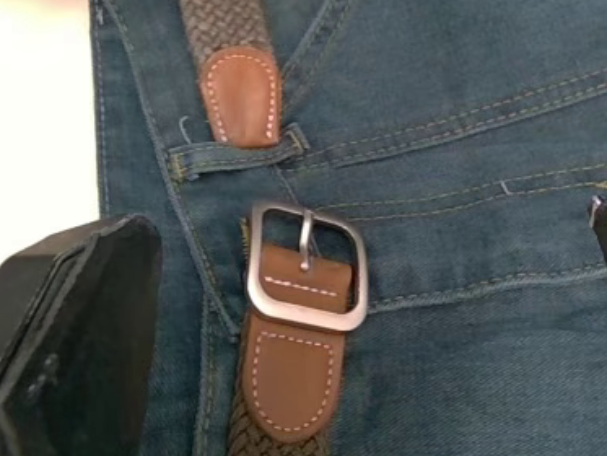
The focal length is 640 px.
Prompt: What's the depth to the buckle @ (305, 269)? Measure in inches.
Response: It's roughly 7.9 in from the lens.

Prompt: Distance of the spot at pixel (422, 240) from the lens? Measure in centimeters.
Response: That's 22.3 cm.

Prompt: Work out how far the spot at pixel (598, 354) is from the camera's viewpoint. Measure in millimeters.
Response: The depth is 203 mm.

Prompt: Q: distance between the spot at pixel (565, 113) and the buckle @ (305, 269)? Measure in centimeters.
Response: Around 12.3 cm, point to point.

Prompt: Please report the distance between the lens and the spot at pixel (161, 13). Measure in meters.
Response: The camera is 0.255 m from the spot at pixel (161, 13).

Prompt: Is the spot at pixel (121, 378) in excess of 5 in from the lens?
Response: no

